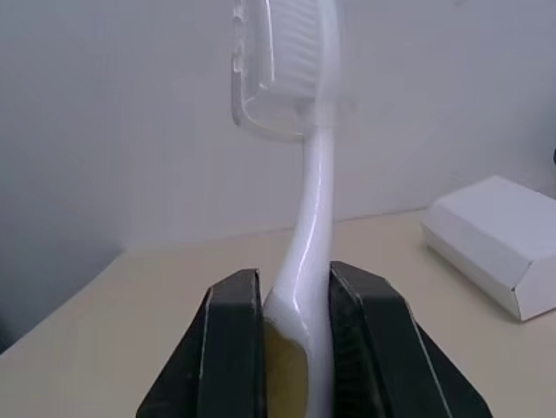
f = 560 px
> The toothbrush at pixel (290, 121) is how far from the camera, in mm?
It's about 118 millimetres away.
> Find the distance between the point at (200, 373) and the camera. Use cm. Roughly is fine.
6 centimetres.
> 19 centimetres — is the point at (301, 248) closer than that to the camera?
yes
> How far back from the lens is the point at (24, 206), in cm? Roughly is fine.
About 81 centimetres from the camera.
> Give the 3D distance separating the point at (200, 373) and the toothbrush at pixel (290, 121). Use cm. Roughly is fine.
Roughly 7 centimetres in a straight line.
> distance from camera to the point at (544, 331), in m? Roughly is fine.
Estimated at 0.33 metres.
